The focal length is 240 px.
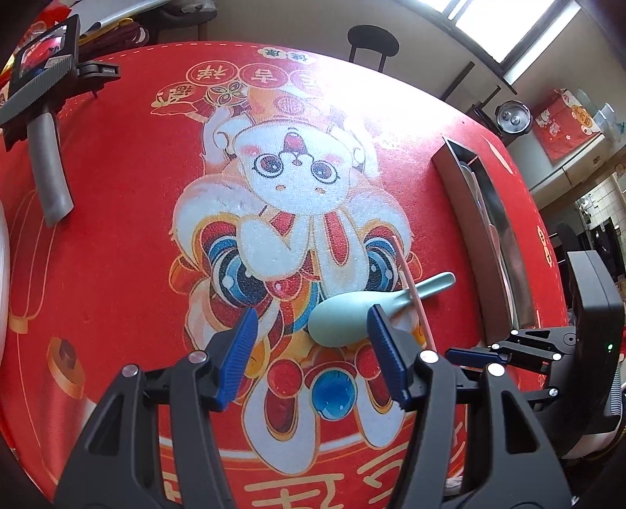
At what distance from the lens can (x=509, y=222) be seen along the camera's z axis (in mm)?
259

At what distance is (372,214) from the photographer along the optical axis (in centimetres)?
22.3

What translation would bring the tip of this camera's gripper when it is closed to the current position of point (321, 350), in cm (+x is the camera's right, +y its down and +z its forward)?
(0.6, 3.5, 3.1)

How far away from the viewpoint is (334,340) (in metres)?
0.16

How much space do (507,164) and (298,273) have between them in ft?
2.29

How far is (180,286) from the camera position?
146mm

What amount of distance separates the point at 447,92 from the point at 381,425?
66.20 inches

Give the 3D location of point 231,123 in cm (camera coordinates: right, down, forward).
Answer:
(-8.3, -13.1, 21.3)

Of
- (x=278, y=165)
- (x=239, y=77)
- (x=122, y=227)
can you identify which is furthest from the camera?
(x=239, y=77)

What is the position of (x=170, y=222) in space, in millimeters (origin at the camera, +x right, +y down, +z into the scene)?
(-108, -22, 159)

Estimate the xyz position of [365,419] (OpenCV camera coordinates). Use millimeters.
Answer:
(40, 128, 149)

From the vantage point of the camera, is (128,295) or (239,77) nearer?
(128,295)

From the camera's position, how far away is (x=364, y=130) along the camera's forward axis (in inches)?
10.89

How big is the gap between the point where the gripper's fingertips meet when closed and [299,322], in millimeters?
38

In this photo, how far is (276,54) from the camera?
0.30 metres

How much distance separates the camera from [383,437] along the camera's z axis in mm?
146

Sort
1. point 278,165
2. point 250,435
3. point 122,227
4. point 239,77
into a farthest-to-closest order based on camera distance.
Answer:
point 239,77, point 278,165, point 122,227, point 250,435

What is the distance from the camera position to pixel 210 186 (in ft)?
0.59

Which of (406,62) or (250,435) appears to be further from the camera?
(406,62)

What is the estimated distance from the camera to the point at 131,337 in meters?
0.12

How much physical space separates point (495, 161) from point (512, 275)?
36.4 cm

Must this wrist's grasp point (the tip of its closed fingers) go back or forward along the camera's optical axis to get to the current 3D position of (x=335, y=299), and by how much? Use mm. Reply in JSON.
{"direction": "forward", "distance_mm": 37}

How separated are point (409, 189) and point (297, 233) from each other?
0.15 metres

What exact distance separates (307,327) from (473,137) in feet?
1.91

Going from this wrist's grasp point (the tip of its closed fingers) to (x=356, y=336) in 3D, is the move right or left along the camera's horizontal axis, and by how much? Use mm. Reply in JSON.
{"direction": "right", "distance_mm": 30}

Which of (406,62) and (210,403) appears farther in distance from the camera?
(406,62)

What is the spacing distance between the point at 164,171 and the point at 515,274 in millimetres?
432
